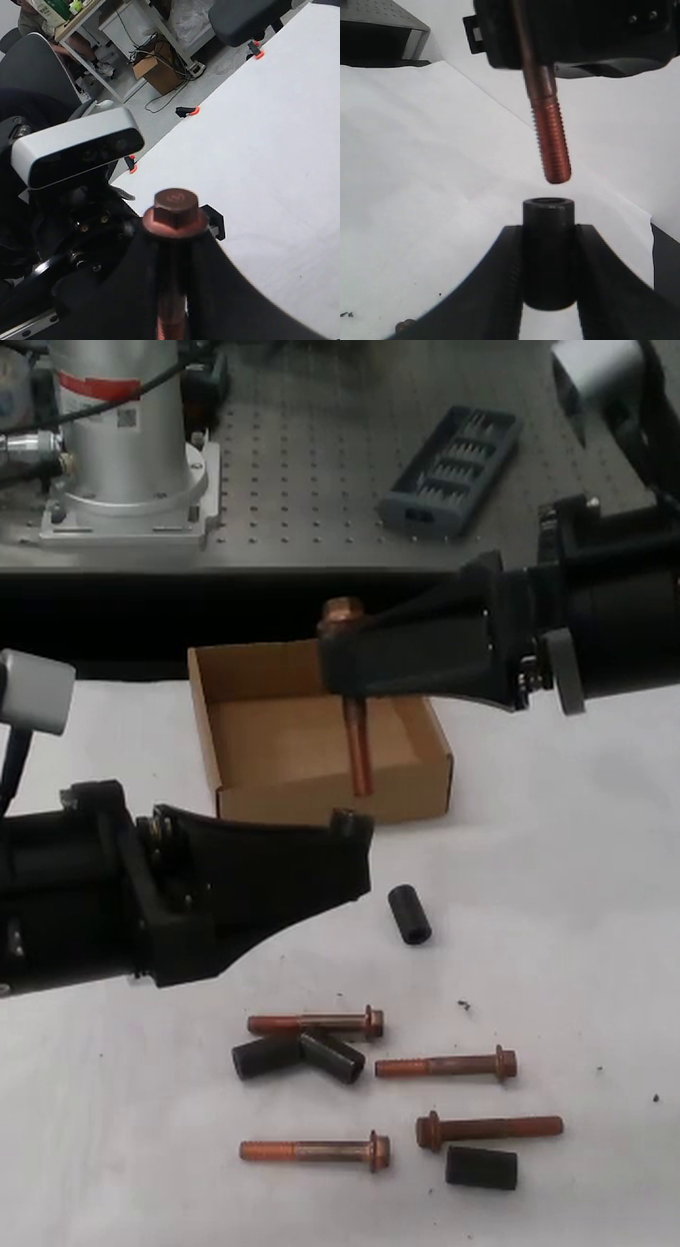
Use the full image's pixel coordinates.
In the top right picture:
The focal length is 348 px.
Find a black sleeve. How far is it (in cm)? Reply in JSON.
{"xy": [548, 213], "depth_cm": 10.7}
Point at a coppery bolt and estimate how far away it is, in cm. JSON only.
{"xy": [549, 134], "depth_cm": 10.8}
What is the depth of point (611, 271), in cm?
8.5
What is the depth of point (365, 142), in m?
0.438
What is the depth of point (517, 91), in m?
0.782
